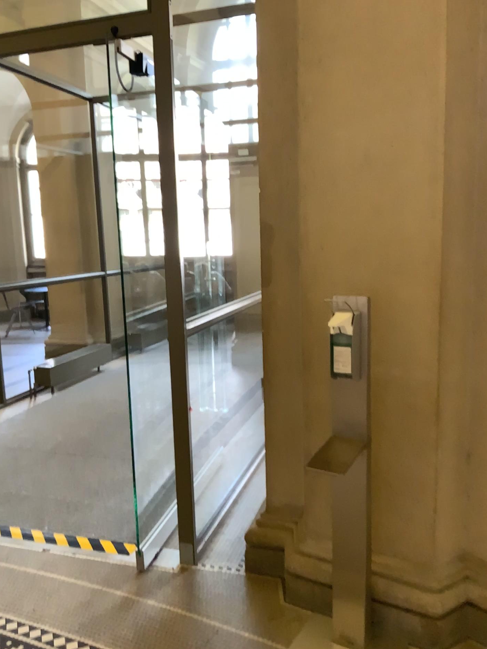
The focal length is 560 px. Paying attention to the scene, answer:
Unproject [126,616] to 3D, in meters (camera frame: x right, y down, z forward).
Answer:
(-0.49, 1.23, 2.34)

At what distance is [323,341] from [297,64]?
1076 mm

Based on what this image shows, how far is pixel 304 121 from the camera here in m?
2.11

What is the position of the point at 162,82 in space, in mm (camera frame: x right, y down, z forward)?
(-349, -1042, 2396)

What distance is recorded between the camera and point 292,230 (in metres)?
2.38

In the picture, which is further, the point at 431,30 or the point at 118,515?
the point at 118,515

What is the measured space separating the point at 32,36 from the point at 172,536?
2507 millimetres

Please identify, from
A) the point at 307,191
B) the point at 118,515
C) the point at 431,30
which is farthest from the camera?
the point at 118,515

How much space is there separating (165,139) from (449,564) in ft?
6.90

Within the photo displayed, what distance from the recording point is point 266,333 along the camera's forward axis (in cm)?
253

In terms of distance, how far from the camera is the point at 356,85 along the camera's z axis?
200cm

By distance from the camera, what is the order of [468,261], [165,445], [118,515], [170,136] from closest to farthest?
[468,261], [170,136], [118,515], [165,445]

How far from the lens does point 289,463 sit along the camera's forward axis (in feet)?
8.35

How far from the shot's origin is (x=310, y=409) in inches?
91.7

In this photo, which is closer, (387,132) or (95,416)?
(387,132)

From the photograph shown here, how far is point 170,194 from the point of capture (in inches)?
95.8

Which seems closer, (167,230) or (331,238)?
(331,238)

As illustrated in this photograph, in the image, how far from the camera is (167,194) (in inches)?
94.9

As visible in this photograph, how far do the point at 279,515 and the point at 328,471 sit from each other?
0.85 m

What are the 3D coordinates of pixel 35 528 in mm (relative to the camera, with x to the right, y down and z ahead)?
(-1144, 1121, 3064)

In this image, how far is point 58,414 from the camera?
4970 mm

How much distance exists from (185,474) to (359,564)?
924 mm

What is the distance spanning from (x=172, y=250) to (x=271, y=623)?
5.34ft
